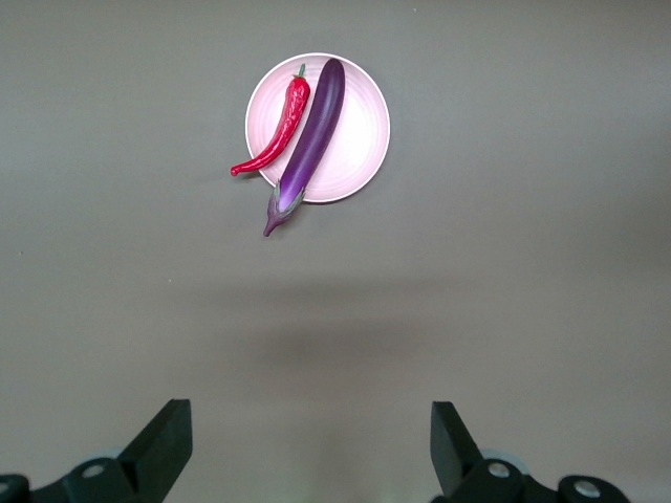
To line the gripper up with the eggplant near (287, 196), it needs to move 5.8 cm to the left.
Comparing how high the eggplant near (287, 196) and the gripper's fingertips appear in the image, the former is higher.
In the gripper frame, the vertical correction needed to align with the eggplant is 10.8 cm up.
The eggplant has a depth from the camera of 53.7 cm.
